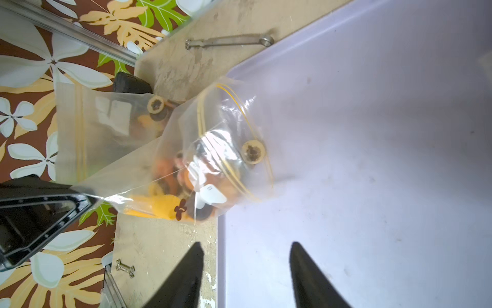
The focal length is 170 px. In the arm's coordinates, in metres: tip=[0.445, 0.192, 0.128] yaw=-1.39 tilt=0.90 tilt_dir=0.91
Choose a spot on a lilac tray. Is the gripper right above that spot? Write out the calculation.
Lilac tray: pixel (373, 133)
Spot straight below the gripper: (314, 220)
Offset right in the picture ≈ 0.057 m
Offset up in the picture ≈ 0.076 m
Picture right, in the arm's axes = (cos(yaw), sin(yaw)) = (cos(-1.39), sin(-1.39)) = (0.180, -0.984)
Picture up, in the arm's axes = (-sin(yaw), cos(yaw)) = (0.984, 0.180)
Move = offset right × picture right + offset up × picture up = 0.057 × (0.180, -0.984) + 0.076 × (0.984, 0.180) = (0.085, -0.042) m
New position = tip + move = (0.445, 0.192) + (0.085, -0.042) = (0.530, 0.150) m
Distance to move = √(0.085² + (-0.042)²) = 0.095 m
Lined up (within 0.02 m)? 0.095 ≥ 0.02, so no
